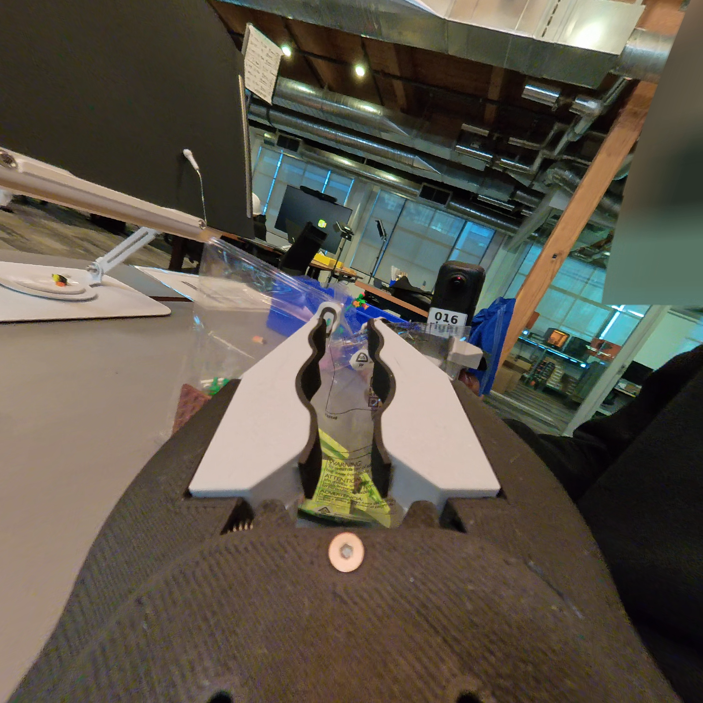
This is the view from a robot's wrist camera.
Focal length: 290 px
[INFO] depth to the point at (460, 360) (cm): 19.2
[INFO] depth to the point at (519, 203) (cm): 481.8
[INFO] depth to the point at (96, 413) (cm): 21.8
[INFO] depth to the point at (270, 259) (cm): 268.5
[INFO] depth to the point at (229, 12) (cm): 366.4
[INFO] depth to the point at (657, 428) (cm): 27.4
